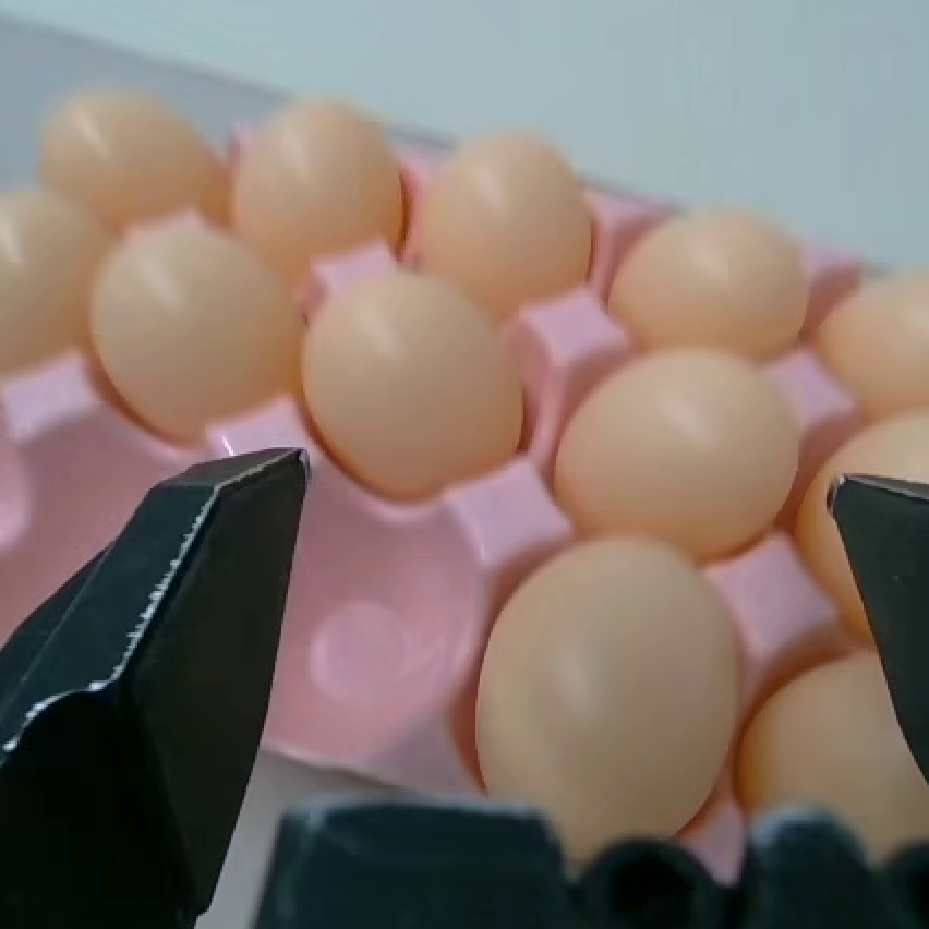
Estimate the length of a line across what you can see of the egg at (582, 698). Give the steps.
True size ≈ 3.7 cm
Opposite edges: (478, 698), (738, 698)
Size in pixels = 738 - 478 = 260 px
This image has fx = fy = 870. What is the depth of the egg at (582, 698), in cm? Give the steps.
Distance from the camera = focal length * true size / size in pixels = 870 * 3.7 / 260 = 12.4 cm
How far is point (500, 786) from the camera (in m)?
0.12
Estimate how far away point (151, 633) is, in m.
0.06
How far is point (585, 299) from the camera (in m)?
0.18
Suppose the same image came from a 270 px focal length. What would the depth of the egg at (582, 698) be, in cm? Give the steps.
Distance from the camera = focal length * true size / size in pixels = 270 * 3.7 / 260 = 3.8 cm
